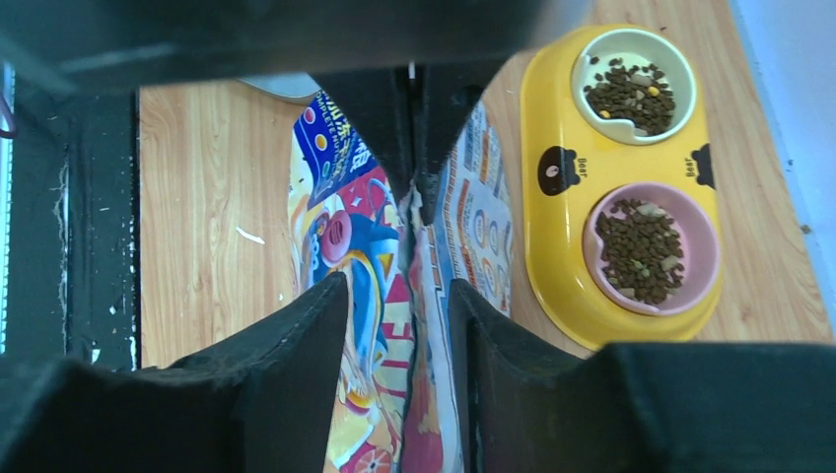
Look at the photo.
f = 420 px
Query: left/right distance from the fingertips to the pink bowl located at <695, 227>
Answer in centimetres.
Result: 28.3 centimeters right.
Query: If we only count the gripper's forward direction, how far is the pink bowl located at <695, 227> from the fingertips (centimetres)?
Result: 19.0 centimeters.
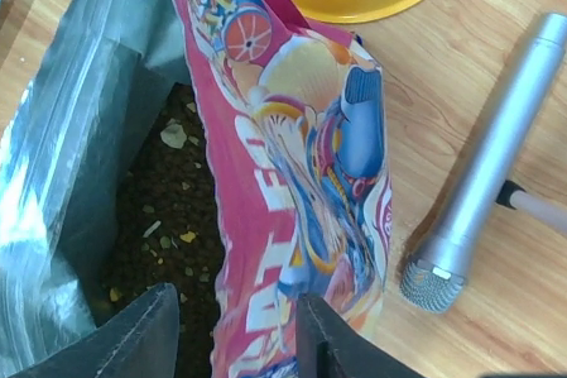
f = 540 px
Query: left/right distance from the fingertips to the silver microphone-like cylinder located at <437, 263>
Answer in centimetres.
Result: 14.0 centimeters right.
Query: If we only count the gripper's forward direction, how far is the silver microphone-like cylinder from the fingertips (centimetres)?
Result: 15.8 centimeters.
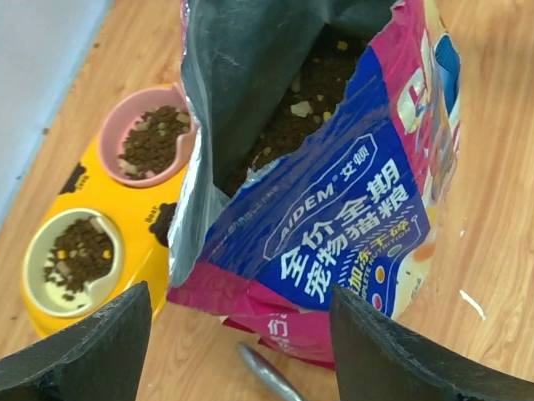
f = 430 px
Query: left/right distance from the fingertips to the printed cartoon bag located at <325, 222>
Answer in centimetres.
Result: 4.1 centimeters right.
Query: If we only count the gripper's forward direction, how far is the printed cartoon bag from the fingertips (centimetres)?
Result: 6.2 centimeters.
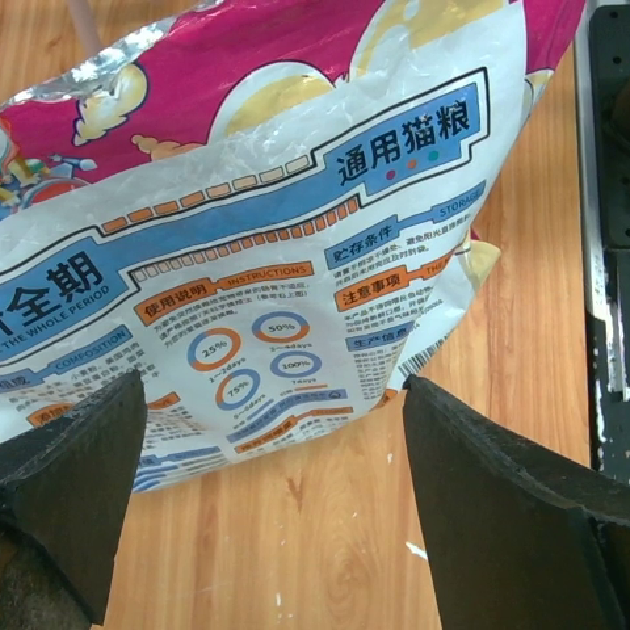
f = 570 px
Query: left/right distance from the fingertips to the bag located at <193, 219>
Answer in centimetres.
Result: 2.7 centimeters left.
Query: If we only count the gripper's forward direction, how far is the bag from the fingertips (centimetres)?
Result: 6.1 centimeters.
